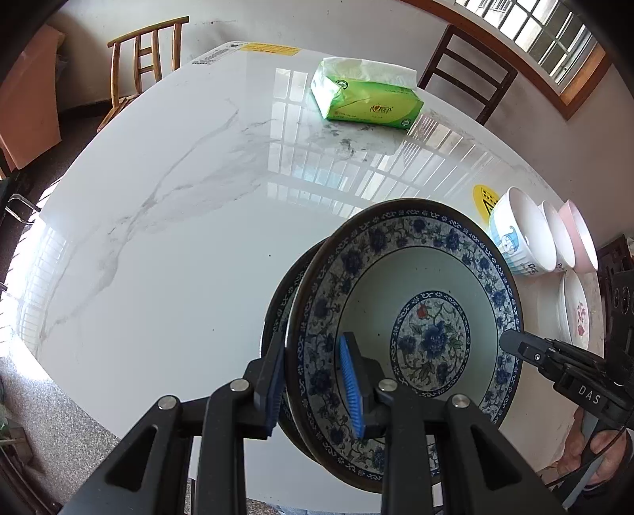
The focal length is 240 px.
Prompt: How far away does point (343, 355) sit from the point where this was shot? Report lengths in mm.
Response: Point (343, 355) lies at roughly 110 mm from the camera.

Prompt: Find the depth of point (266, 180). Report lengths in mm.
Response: From the lens, point (266, 180) is about 219 mm away.

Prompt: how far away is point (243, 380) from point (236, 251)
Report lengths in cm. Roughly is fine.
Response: In the real scene, point (236, 251) and point (243, 380) are separated by 13 cm, point to point.

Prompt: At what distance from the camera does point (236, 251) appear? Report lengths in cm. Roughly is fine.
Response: Looking through the camera, point (236, 251) is about 19 cm away.

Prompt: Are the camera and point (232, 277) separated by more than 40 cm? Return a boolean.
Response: False

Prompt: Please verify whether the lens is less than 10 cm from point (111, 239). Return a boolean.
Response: False

